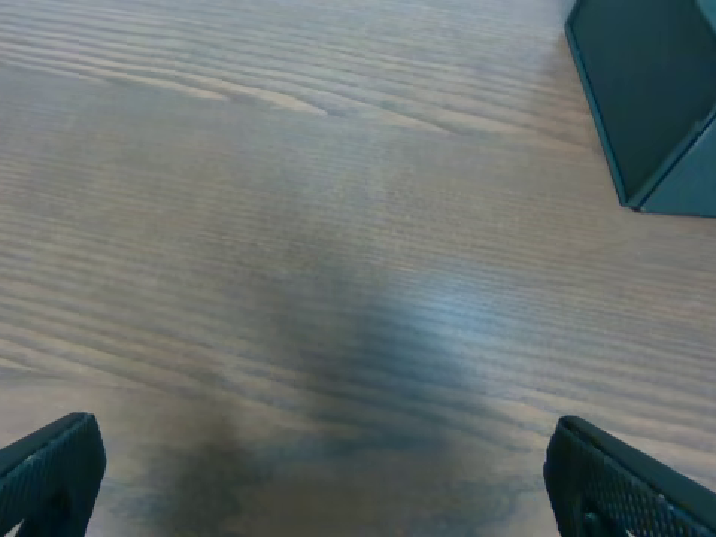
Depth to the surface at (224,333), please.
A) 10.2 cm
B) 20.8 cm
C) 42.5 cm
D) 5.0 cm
B) 20.8 cm

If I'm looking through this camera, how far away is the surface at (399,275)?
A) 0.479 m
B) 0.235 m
B) 0.235 m

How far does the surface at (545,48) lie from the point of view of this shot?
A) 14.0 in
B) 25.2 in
A) 14.0 in

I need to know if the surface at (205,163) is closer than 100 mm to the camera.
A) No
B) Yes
A) No

